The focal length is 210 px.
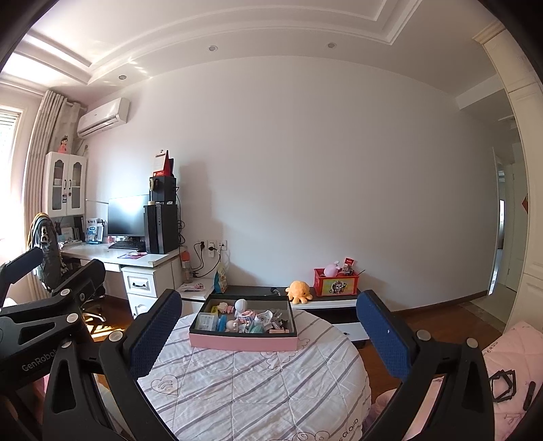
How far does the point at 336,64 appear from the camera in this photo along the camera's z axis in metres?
1.49

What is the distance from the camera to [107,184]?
1.71m

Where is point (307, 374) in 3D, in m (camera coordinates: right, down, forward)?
(0.088, 0.312, 0.378)

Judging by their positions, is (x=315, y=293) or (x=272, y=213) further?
(x=272, y=213)

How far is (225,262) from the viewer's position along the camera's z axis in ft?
5.61

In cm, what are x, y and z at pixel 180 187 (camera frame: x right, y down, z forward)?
(-75.9, -38.8, 167.8)

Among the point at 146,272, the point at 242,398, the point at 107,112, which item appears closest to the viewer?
the point at 242,398

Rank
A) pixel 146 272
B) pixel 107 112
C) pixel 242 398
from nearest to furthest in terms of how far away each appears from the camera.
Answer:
pixel 242 398 → pixel 146 272 → pixel 107 112

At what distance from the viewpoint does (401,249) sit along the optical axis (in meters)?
1.64

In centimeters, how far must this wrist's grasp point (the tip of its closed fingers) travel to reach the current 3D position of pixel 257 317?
46.7

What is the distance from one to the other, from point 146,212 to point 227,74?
1.47 metres

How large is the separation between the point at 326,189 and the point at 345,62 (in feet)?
4.61

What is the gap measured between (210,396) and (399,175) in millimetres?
2015

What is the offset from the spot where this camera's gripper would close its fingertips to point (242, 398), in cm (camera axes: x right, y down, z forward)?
(-5.0, 28.4, 18.0)

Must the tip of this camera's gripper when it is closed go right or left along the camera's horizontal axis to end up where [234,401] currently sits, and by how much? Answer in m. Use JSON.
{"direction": "left", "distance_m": 0.065}

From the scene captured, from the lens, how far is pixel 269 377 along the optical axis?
0.38 meters

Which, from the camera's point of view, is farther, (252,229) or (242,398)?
(252,229)

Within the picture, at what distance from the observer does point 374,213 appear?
63.99 inches

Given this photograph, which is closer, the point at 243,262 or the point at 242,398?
the point at 242,398

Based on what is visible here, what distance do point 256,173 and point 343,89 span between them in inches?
46.51

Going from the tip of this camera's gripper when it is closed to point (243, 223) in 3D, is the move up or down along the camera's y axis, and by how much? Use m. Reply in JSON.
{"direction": "up", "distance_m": 0.112}

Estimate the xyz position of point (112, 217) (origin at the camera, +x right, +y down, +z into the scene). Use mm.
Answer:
(-1452, -142, 1566)

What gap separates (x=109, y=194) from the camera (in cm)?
172.1

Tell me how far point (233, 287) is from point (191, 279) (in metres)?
0.37

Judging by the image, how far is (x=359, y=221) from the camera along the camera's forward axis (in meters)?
1.64

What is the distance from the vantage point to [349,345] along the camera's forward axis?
0.47 metres

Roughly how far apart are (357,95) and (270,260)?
68.02 inches
